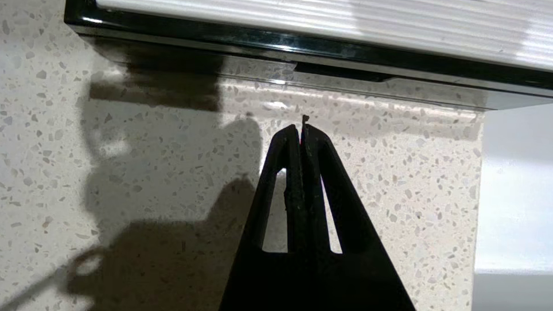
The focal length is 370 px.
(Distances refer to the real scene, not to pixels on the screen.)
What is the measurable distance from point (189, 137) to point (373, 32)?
0.11 m

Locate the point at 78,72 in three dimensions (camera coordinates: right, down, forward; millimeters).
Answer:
(-104, -44, 192)

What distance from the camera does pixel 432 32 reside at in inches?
5.86

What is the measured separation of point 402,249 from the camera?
22.0 centimetres

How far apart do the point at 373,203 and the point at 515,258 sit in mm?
244

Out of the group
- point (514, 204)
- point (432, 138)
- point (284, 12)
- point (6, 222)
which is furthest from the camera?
point (514, 204)

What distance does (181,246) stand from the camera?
20.0 cm

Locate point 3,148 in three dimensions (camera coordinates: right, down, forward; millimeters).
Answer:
(-140, -4, 186)

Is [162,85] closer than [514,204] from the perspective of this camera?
Yes

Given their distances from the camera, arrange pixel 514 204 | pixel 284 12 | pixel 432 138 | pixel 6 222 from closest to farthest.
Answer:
pixel 284 12 → pixel 6 222 → pixel 432 138 → pixel 514 204

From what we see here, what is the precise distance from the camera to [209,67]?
18.0cm

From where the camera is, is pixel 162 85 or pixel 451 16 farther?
pixel 162 85

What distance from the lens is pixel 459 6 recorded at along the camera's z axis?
151 mm

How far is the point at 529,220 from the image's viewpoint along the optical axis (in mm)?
374

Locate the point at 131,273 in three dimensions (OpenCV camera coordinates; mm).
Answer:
(-77, 63, 196)

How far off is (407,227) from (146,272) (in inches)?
5.89

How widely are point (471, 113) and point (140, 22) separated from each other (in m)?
0.19

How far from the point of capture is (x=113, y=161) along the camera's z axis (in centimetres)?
19.5

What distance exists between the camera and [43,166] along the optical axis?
0.19 m

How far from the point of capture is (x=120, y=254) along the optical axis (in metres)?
0.20

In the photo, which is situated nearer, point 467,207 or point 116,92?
point 116,92

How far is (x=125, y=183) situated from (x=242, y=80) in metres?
0.08

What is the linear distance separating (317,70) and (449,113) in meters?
0.10
